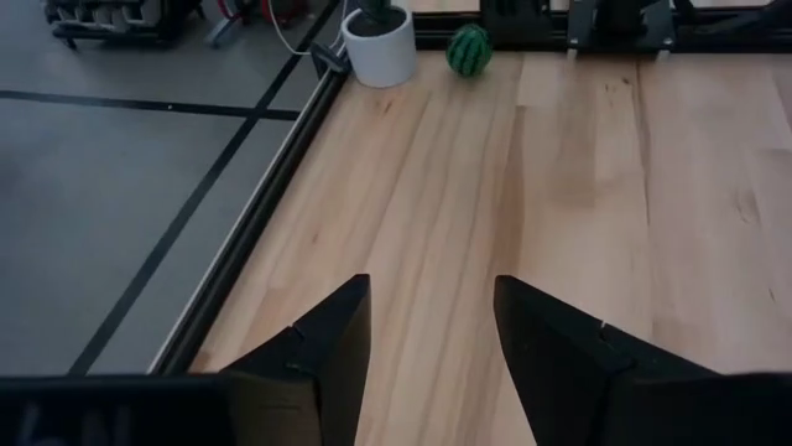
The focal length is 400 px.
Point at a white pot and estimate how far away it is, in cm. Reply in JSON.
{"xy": [384, 56], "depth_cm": 52.6}
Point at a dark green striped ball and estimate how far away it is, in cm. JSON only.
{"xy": [468, 53], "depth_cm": 51.3}
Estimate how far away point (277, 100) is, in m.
2.055
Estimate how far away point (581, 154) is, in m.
0.438
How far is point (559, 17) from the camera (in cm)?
55.9
